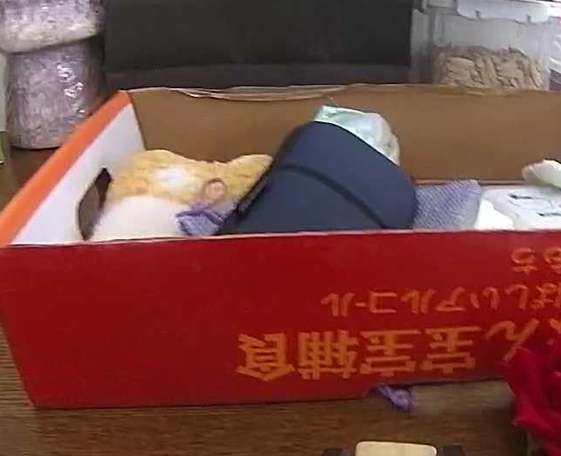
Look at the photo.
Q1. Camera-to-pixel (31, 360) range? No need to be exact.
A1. 22 cm from the camera.

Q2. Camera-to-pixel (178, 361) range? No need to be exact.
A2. 22 cm from the camera.

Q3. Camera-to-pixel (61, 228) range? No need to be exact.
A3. 27 cm from the camera.

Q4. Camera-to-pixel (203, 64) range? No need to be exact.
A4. 53 cm from the camera.

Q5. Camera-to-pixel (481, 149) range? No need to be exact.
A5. 42 cm from the camera.

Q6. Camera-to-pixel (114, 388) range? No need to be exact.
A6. 23 cm from the camera.

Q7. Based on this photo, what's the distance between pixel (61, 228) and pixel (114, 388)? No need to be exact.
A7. About 8 cm.

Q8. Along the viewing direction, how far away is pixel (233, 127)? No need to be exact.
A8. Maybe 42 cm.

